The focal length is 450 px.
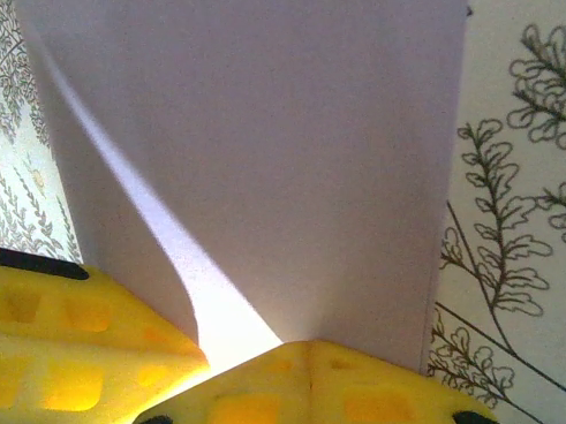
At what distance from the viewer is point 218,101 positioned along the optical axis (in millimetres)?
87

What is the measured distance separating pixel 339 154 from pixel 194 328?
0.078 meters

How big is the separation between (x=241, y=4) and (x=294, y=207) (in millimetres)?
36

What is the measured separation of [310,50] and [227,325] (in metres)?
0.073

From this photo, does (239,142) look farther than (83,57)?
No

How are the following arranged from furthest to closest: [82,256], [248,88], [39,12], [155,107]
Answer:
[82,256] > [39,12] > [155,107] > [248,88]

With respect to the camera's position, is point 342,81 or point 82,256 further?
point 82,256

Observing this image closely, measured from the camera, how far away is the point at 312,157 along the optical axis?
75 mm

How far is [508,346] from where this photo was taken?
0.062m

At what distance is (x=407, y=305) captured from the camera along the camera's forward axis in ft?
0.236

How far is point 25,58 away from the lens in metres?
0.146

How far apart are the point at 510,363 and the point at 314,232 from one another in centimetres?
3.7

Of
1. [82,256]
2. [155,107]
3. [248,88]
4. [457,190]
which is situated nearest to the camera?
[457,190]

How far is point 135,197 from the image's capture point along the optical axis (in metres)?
0.127

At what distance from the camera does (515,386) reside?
64mm

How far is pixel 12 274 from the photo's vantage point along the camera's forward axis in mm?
97

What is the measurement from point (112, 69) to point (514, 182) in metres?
0.099

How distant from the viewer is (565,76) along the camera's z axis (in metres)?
0.046

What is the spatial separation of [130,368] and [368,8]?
80 mm

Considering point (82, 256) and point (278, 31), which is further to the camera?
point (82, 256)

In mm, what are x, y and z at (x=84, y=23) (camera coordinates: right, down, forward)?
(-51, -49, 117)

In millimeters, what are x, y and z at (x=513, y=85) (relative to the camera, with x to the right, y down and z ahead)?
(27, -15, 50)

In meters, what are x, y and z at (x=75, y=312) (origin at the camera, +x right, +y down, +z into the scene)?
(-0.045, 0.022, 0.100)
